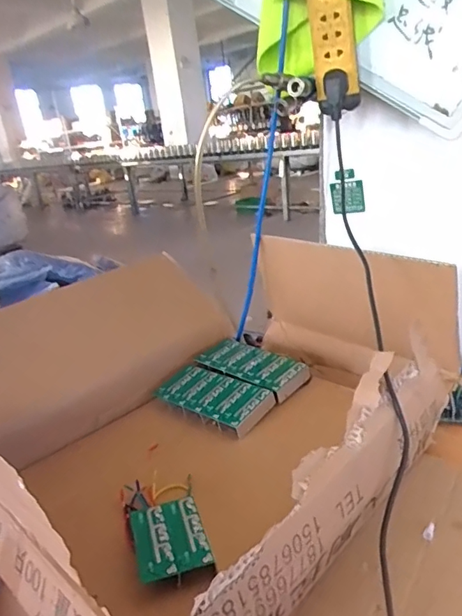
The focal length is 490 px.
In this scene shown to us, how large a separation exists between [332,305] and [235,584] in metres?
0.574

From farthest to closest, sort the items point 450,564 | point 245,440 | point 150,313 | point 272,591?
1. point 150,313
2. point 245,440
3. point 450,564
4. point 272,591

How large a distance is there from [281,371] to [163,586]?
355 millimetres

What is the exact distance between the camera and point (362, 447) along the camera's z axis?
47.0 cm

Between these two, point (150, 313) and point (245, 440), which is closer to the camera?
point (245, 440)

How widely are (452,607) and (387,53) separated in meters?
0.647

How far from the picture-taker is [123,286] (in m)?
0.801

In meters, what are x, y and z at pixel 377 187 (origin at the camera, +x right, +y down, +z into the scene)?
(0.249, -0.205, 0.825)

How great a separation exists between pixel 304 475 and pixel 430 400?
210 millimetres

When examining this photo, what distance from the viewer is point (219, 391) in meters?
0.690

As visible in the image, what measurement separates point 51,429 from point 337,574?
39.1 centimetres

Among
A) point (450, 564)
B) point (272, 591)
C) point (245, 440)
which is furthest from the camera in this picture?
point (245, 440)

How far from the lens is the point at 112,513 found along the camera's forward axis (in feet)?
1.693

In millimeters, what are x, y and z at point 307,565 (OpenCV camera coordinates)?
(66, 220, 415)

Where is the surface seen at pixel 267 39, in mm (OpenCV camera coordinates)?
(52, -391, 705)

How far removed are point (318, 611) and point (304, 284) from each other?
0.516 metres

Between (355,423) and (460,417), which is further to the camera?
(460,417)

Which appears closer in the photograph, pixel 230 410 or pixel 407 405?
pixel 407 405

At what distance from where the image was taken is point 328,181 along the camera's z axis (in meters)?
0.853

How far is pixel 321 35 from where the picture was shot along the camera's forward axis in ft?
2.160

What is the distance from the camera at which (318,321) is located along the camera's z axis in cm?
88.0

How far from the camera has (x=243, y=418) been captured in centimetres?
63.3

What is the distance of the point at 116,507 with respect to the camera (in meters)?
0.526
